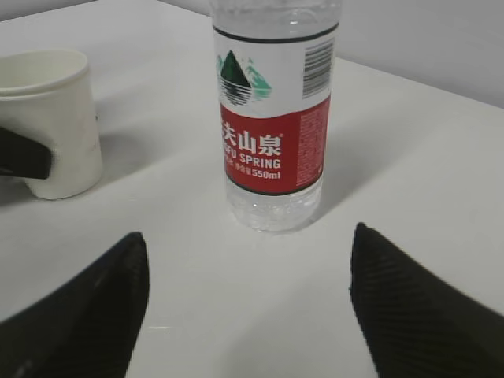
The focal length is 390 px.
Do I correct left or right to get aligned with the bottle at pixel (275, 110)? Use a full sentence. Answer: Measured against the claw, the bottle at pixel (275, 110) lies right.
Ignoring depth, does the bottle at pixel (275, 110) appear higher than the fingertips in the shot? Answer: Yes.
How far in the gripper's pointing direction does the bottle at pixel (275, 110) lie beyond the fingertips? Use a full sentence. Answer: The bottle at pixel (275, 110) lies ahead of the gripper tips, along the gripper axis, by 91 mm.
